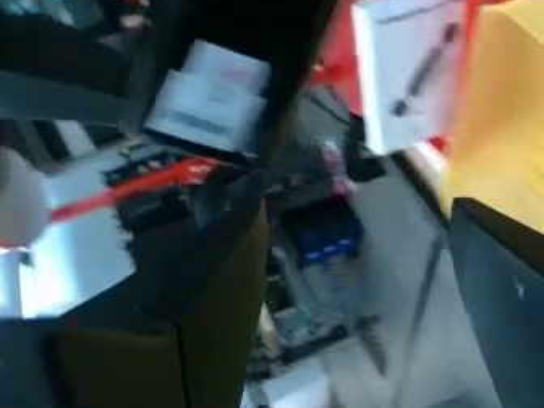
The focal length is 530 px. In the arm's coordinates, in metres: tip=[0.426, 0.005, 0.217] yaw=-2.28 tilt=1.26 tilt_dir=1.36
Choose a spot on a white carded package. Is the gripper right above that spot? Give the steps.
White carded package: pixel (412, 63)
Spot straight below the gripper: right of the image
Error right in the image ≈ -0.190 m
Error up in the image ≈ -0.144 m
Image right, in the arm's axes = (cos(yaw), sin(yaw)) = (cos(-2.28), sin(-2.28)) = (-0.651, -0.759)
Image up, in the arm's axes = (-sin(yaw), cos(yaw)) = (0.759, -0.651)
Move = error right × image right + error up × image up = -0.190 × (-0.651, -0.759) + (-0.144) × (0.759, -0.651) = (0.014, 0.238) m
New position = tip + move = (0.426, 0.005) + (0.014, 0.238) = (0.440, 0.243) m
Length of the move = √(0.014² + 0.238²) = 0.238 m
Lined up (within 0.02 m)? 0.238 ≥ 0.02, so no
